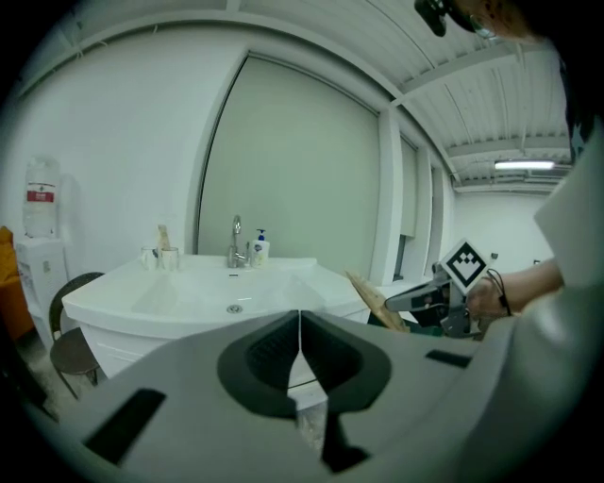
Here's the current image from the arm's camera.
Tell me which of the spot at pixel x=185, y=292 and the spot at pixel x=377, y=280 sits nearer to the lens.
the spot at pixel x=185, y=292
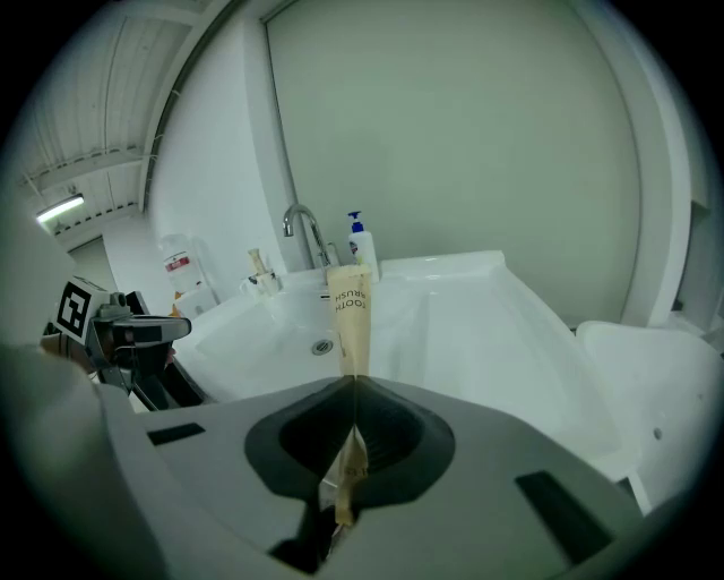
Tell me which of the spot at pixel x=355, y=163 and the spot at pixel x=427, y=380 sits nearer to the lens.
the spot at pixel x=427, y=380
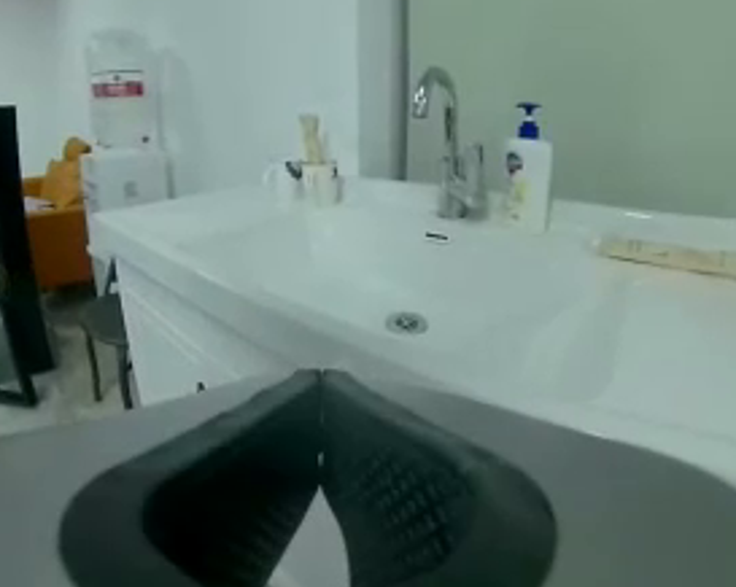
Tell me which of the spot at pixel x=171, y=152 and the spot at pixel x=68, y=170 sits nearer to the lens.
the spot at pixel x=171, y=152
